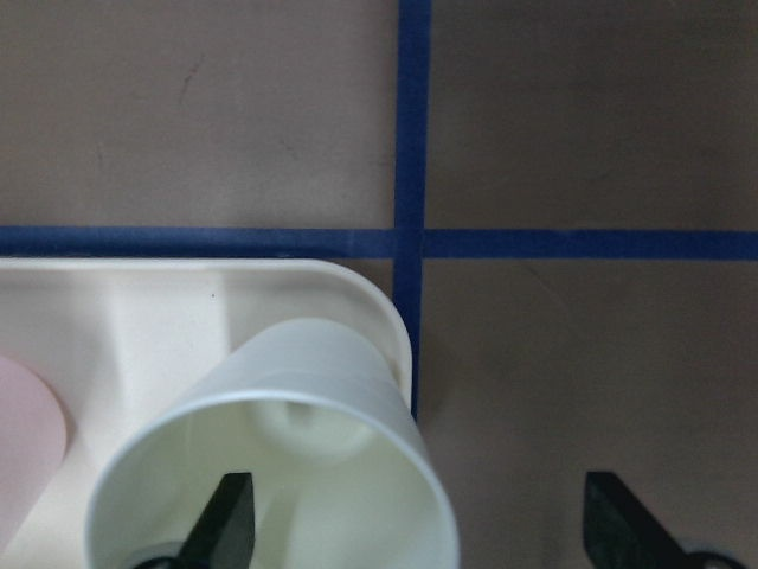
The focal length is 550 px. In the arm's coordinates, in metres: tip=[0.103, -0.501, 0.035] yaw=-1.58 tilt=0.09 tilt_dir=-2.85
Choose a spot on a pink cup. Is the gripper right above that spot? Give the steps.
Pink cup: pixel (32, 426)
Where the gripper would land: (424, 483)
Gap right in the image: about -0.121 m
Gap up in the image: about 0.014 m
Image right, in the arm's axes = (cos(yaw), sin(yaw)) = (cos(-1.58), sin(-1.58)) = (-0.009, -1.000)
Image up, in the arm's axes = (-sin(yaw), cos(yaw)) = (1.000, -0.009)
Move = gap right * image right + gap up * image up = -0.121 * (-0.009, -1.000) + 0.014 * (1.000, -0.009) = (0.015, 0.121) m
Goal = tip + move = (0.103, -0.501) + (0.015, 0.121) = (0.118, -0.380) m
Length of the move = sqrt(0.015^2 + 0.121^2) = 0.122 m
Lined up (within 0.02 m)? 0.122 >= 0.02, so no
